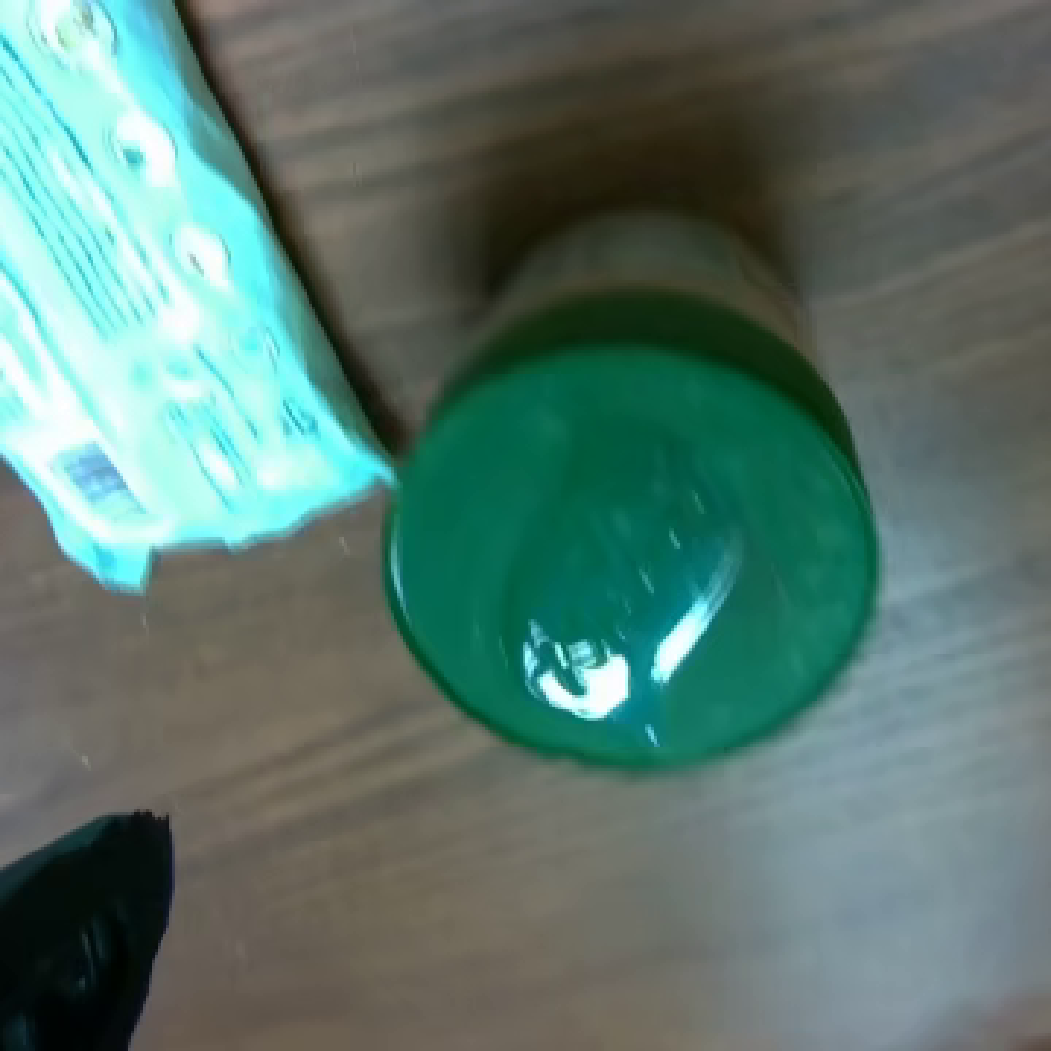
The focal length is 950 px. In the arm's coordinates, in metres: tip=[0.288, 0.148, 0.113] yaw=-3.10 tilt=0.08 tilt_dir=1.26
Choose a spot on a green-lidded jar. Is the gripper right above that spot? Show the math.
Green-lidded jar: pixel (634, 535)
Where the gripper would land: (630, 644)
Gap right in the picture: about 0.001 m
Gap up in the picture: about 0.016 m
Picture right, in the arm's axes = (cos(yaw), sin(yaw)) = (cos(-3.10), sin(-3.10)) = (-0.999, -0.042)
Picture up, in the arm's axes = (-sin(yaw), cos(yaw)) = (0.042, -0.999)
Move = gap right * picture right + gap up * picture up = 0.001 * (-0.999, -0.042) + 0.016 * (0.042, -0.999) = (0.000, -0.016) m
Target = tip + move = (0.288, 0.148) + (0.000, -0.016) = (0.288, 0.132) m
Distance to move = sqrt(0.000^2 + (-0.016)^2) = 0.016 m
Lined up (within 0.02 m)? 0.016 < 0.02, so yes
